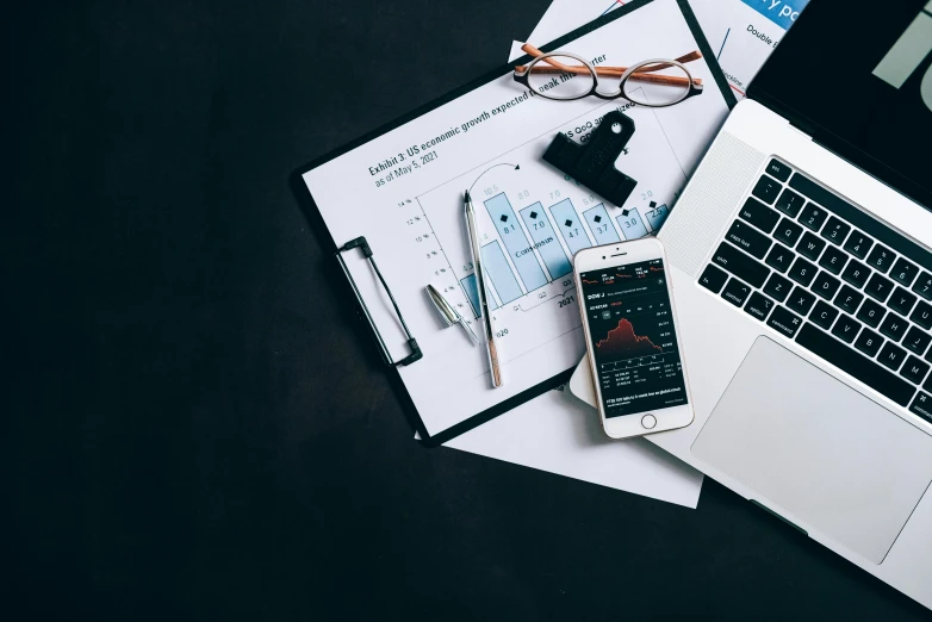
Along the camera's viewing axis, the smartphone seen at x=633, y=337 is 71 cm out.
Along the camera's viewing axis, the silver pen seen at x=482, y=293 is 72 cm out.
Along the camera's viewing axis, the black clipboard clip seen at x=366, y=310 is 73 cm out.
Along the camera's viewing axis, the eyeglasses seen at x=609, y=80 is 73 cm out.
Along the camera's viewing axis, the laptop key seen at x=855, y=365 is 68 cm out.
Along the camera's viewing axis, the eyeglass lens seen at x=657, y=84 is 73 cm out.
